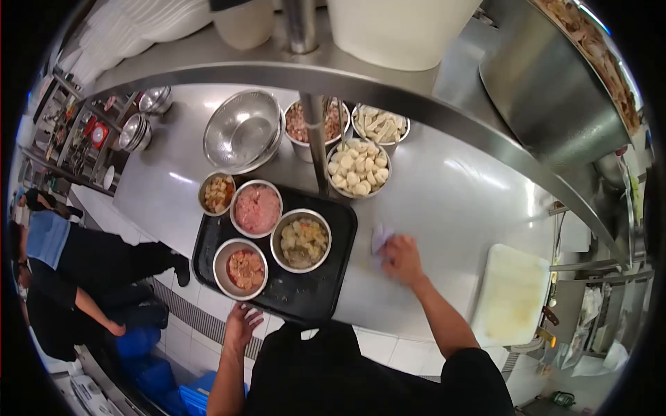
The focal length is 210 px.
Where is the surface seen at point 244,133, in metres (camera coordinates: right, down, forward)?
(-0.264, -0.239, 0.558)

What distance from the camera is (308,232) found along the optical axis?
518 millimetres

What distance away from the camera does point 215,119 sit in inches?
19.65

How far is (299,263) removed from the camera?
0.507 metres

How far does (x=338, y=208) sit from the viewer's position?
22.31 inches

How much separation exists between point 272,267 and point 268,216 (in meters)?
0.157

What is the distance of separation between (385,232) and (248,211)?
355 mm

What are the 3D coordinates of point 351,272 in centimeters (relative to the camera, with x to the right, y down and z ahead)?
(4.4, 15.3, 55.9)

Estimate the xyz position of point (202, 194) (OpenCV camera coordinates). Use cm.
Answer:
(-36.8, -5.6, 51.4)

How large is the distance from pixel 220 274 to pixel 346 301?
36.7cm

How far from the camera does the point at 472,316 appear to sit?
510 mm

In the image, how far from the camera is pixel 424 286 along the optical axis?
0.462 metres

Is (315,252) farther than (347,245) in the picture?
No

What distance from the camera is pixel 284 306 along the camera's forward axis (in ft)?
1.736

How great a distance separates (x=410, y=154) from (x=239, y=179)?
52.8cm

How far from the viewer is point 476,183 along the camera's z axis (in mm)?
571

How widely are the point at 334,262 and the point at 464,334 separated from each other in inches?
14.94

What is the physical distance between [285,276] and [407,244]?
1.084 feet

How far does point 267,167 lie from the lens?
60.3cm
